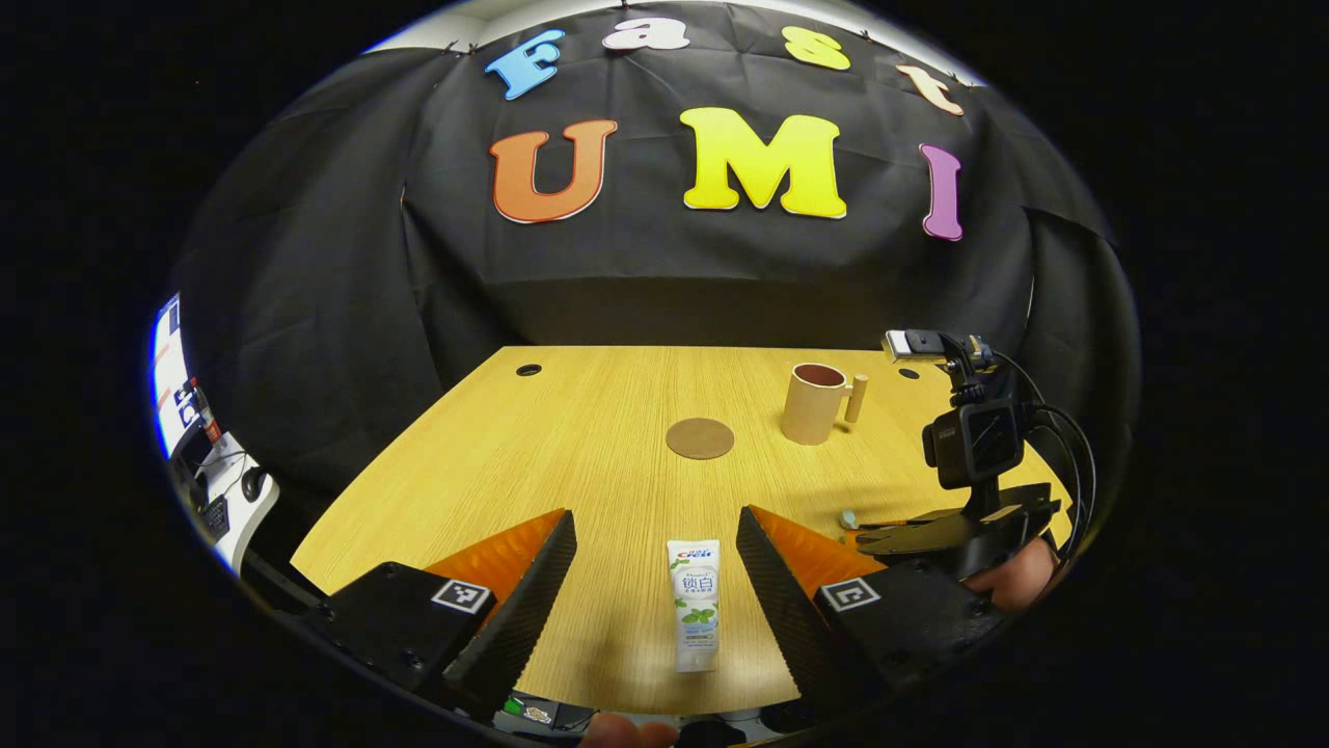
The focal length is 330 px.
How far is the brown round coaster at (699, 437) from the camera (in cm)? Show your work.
True size ≈ 8.8 cm
Edge pixels: (667, 438), (734, 438)
Apparent size = 734 - 667 = 67 px
Distance = focal length × true size / apparent size = 330 × 8.8 / 67 = 43.3 cm
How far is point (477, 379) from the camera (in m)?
0.582
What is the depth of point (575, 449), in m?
0.407
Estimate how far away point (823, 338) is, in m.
0.686
